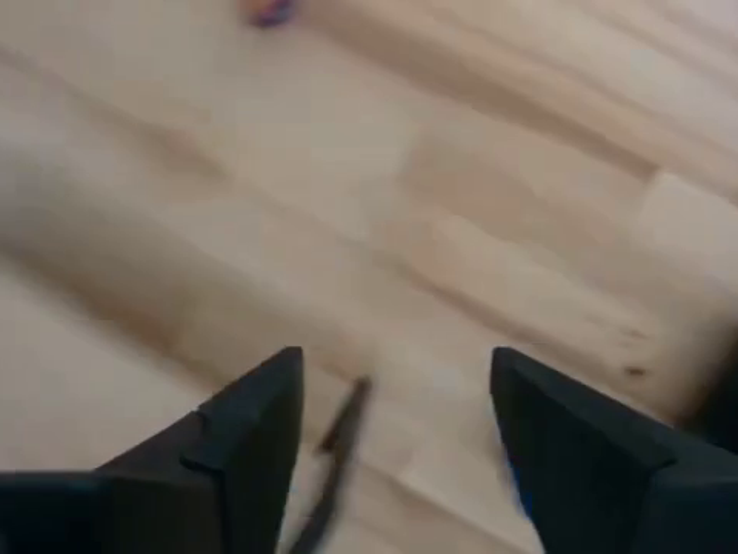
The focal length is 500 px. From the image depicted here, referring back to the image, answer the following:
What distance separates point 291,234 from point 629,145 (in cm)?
23.9

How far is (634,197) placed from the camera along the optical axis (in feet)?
1.114

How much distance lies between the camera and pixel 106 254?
14.41 inches

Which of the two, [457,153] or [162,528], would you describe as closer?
[162,528]

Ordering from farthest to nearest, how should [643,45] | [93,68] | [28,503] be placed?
[93,68], [643,45], [28,503]

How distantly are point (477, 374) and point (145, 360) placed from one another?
0.733 ft

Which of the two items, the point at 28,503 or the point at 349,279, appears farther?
the point at 349,279

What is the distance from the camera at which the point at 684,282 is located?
0.341 metres

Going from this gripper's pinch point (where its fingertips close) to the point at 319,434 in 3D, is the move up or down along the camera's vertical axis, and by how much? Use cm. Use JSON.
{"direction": "down", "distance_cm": 9.6}

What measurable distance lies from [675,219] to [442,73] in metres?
0.187

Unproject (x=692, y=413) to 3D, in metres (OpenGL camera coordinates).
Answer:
(0.222, -0.094, -0.343)

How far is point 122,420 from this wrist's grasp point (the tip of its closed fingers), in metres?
0.164

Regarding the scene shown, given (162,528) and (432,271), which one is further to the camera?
(432,271)

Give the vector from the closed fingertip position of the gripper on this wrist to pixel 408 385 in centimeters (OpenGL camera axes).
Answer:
(2.0, -5.8, -24.6)

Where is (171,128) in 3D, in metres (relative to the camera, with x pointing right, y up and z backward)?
(-0.143, 0.107, -0.357)

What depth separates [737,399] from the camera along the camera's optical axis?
0.319 m

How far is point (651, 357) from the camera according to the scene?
34.4 cm

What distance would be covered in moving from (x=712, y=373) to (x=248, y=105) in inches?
14.64

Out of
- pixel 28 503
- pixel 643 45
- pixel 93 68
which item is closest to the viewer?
pixel 28 503

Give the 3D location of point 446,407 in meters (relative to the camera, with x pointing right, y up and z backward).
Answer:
(0.055, -0.093, -0.355)

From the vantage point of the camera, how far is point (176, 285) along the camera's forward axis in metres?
0.364

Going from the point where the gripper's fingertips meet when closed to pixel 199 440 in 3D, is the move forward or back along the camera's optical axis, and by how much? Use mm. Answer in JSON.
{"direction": "back", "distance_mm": 45}

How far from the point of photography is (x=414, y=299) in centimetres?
35.2

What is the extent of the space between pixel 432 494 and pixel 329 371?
4.57 inches

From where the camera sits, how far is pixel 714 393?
331 mm

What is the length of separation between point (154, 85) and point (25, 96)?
0.334ft

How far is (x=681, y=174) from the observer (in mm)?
337
